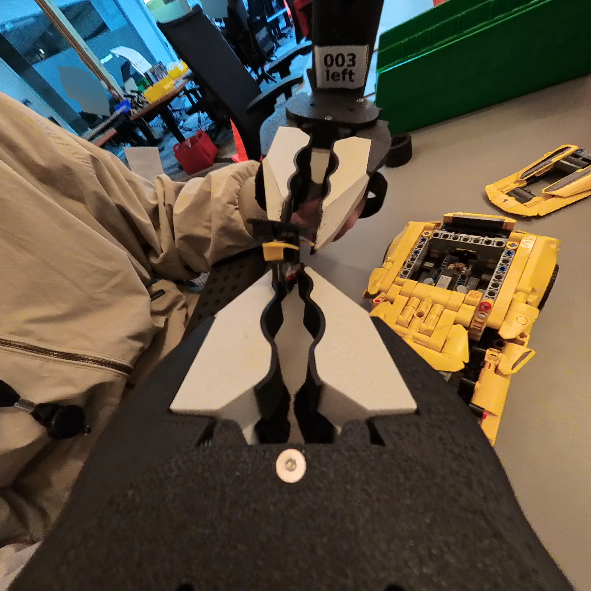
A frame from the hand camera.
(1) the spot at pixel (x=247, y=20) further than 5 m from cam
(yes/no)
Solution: no
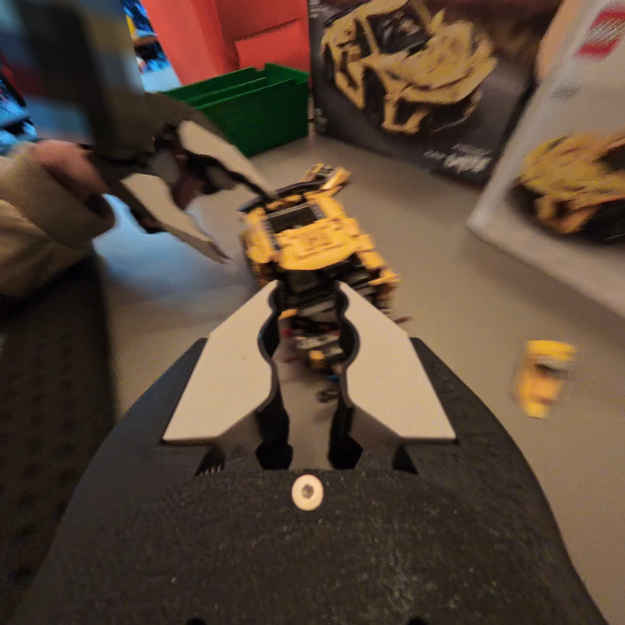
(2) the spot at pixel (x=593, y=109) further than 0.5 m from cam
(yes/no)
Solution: no
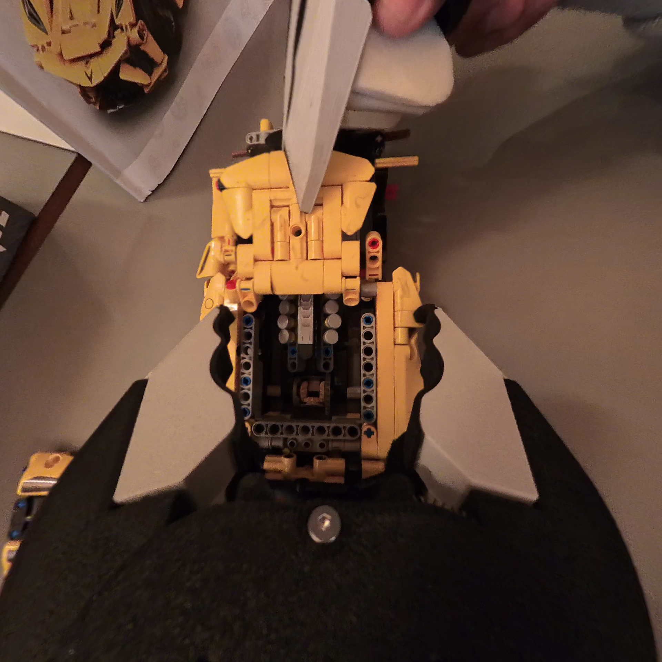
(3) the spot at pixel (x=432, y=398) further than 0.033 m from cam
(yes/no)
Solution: yes
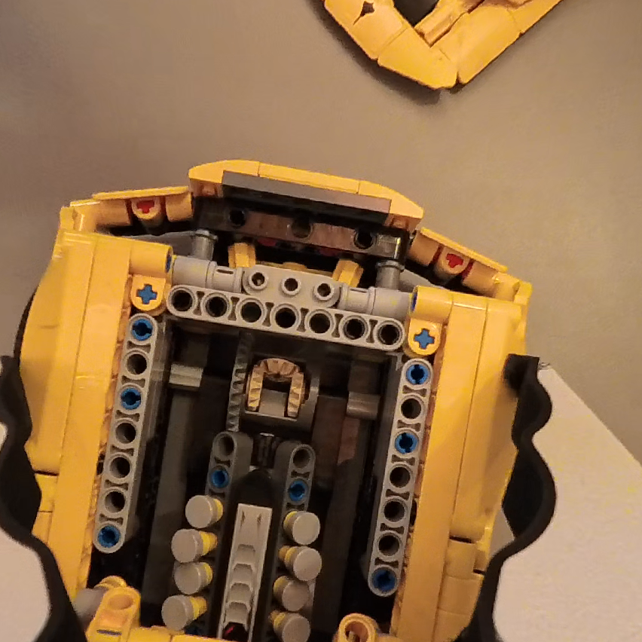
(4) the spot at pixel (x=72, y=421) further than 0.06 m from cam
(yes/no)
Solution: yes
